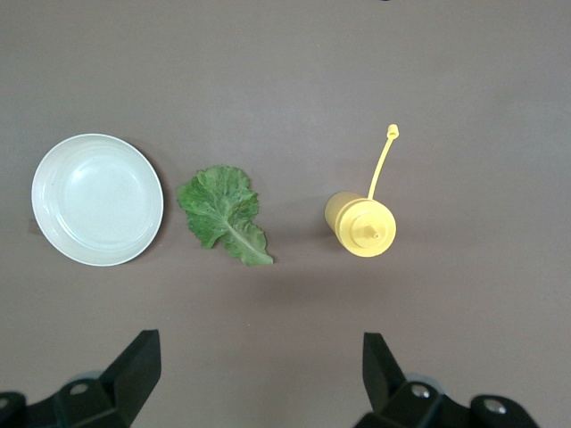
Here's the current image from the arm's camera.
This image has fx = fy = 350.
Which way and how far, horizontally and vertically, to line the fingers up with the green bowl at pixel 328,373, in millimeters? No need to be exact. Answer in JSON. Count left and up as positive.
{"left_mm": null, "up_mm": null}
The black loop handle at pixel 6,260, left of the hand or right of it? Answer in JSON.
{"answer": null}
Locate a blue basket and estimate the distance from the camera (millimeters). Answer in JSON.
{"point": null, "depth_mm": null}
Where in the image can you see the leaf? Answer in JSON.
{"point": [224, 215]}
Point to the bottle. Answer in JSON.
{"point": [359, 226]}
